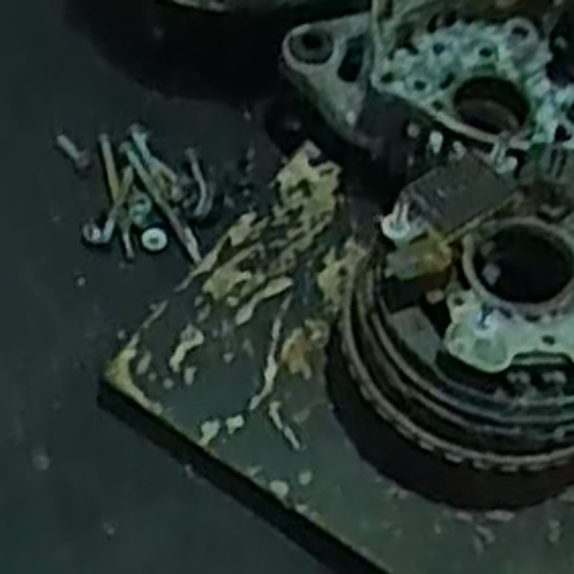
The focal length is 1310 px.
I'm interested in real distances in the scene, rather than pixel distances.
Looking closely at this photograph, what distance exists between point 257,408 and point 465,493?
9.6cm

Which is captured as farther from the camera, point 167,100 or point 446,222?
point 167,100

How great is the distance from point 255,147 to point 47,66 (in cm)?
12.5

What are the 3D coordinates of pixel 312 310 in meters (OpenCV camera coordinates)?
(0.012, 0.011, 0.602)

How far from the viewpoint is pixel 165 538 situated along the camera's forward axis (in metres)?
0.558

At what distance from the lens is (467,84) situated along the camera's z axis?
66.0 centimetres

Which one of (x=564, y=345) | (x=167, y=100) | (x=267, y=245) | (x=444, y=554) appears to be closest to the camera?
(x=564, y=345)

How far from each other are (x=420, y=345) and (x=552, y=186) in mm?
80

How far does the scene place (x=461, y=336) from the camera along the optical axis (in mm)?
495

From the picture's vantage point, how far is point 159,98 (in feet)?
2.297

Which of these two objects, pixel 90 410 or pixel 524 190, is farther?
pixel 90 410

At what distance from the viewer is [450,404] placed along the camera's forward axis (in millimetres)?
510

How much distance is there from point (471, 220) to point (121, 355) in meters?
0.169

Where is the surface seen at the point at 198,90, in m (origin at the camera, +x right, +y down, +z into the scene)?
(-0.047, -0.104, 0.702)

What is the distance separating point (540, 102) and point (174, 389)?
239 millimetres

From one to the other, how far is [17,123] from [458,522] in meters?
0.311

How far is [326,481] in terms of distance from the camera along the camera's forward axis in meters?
0.557

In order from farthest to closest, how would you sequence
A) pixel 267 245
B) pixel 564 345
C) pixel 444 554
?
pixel 267 245 > pixel 444 554 > pixel 564 345

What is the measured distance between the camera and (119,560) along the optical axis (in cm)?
55.1

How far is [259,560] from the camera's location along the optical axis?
554mm

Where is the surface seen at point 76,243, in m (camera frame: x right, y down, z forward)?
(-0.103, -0.022, 0.641)

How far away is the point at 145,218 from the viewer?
649 millimetres

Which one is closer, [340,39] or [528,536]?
[528,536]
